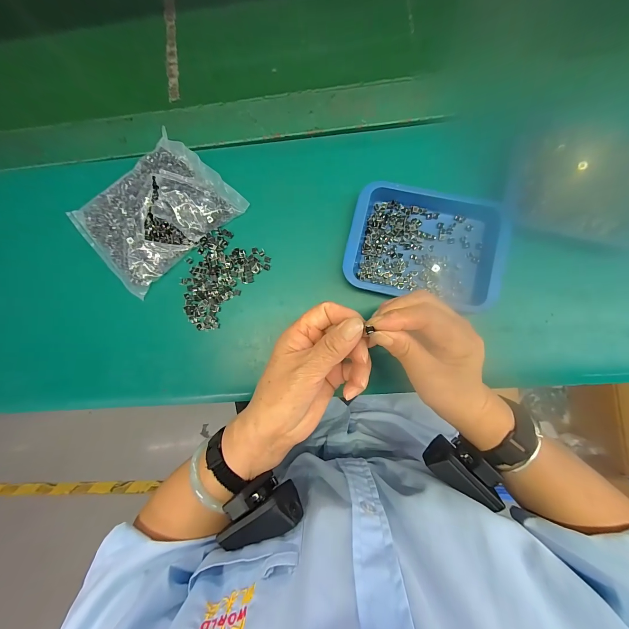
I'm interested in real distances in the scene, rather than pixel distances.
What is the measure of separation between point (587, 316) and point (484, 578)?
0.27 metres

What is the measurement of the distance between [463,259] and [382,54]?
276 mm

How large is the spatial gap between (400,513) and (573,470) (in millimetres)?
158

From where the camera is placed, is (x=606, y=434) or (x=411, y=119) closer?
(x=411, y=119)

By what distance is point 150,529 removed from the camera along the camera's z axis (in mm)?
251

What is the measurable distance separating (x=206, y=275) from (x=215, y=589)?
27.6 centimetres

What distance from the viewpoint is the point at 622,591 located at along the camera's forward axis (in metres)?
0.17

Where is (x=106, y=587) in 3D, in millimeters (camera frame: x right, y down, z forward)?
(-156, 204, 209)

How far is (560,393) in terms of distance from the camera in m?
0.94

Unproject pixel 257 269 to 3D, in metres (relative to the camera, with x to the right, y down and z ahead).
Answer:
(-0.066, -0.051, 0.320)

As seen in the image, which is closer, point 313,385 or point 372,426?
point 313,385

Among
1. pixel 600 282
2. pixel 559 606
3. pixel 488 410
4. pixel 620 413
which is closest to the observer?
pixel 559 606

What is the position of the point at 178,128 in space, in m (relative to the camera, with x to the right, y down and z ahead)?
(-0.165, -0.225, 0.338)

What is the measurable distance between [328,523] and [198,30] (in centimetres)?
56.8

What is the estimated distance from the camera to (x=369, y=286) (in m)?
0.29

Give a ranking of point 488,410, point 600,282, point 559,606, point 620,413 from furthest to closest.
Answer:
1. point 620,413
2. point 600,282
3. point 488,410
4. point 559,606

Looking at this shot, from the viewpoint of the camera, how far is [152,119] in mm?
345

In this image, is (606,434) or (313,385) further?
(606,434)

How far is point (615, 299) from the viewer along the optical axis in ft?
0.98

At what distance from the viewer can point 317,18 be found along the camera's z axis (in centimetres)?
34.5

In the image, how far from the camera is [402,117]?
31.8 centimetres

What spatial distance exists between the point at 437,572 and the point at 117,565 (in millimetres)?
237

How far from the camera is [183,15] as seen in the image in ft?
1.20
